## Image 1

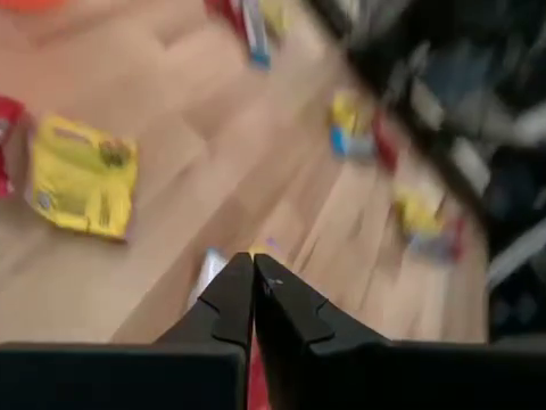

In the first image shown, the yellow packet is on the left.
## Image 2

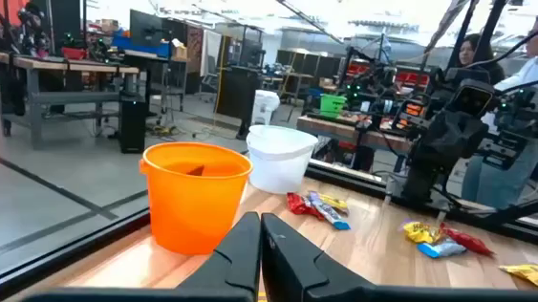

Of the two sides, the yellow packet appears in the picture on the right.
